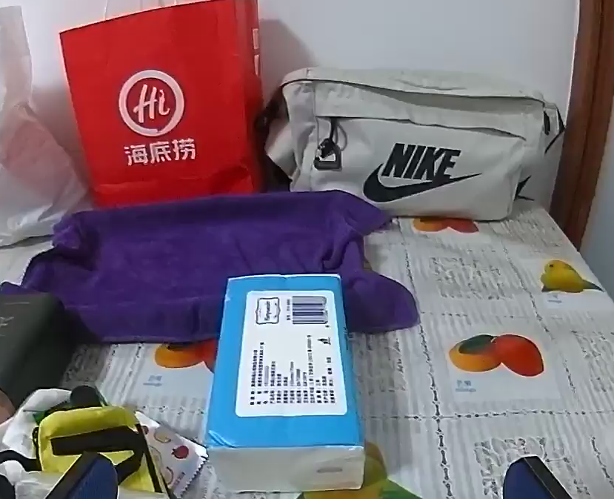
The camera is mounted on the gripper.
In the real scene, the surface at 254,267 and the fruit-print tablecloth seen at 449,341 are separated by 8.2 inches, point to point.
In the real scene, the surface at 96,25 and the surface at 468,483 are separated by 23.6 inches, point to point.
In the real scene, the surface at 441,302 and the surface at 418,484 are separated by 7.8 inches, point to point.
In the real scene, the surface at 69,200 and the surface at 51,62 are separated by 9.4 inches, point to point.
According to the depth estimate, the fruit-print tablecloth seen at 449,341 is 14.6 inches from the camera.
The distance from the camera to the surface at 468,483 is 10.0 inches.
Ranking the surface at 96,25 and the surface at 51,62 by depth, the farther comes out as the surface at 51,62.
